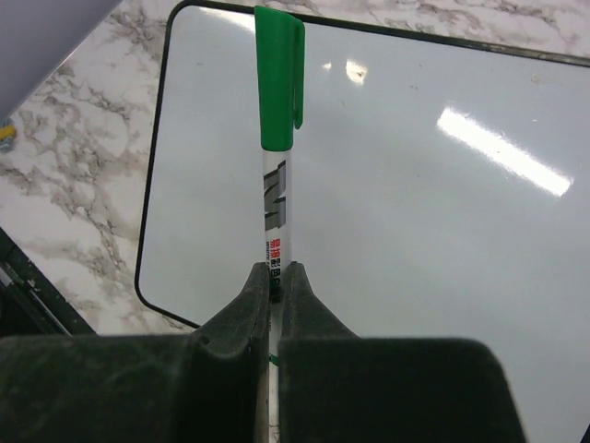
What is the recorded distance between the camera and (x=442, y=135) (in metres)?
0.26

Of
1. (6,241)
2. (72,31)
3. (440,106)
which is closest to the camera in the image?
(440,106)

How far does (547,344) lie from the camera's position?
0.863 ft

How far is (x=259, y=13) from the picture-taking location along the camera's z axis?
102mm

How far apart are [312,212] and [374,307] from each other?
95 millimetres

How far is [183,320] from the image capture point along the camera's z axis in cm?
37.0

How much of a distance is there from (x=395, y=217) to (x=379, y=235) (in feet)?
0.06

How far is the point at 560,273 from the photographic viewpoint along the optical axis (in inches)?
9.92

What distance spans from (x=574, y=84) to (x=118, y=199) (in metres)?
0.48

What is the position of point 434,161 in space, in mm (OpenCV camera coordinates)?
(101, -45, 265)

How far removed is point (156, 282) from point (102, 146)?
9.81 inches

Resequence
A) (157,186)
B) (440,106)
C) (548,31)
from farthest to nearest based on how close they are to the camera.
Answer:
(548,31) > (157,186) > (440,106)

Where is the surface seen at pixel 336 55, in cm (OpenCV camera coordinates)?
(3.0, -12.8, 27.5)

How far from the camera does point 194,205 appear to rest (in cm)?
33.8

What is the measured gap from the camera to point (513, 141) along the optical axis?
0.25 m

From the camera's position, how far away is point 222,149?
318 millimetres

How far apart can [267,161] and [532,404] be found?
0.29 metres

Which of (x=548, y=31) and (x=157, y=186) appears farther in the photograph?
(x=548, y=31)

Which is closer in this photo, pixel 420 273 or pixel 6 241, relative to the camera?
pixel 420 273

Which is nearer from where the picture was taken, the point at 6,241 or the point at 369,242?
the point at 369,242

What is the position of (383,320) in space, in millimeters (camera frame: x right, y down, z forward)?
(72, 81, 300)

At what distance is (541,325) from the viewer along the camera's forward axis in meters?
0.26

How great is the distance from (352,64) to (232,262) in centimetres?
19.7
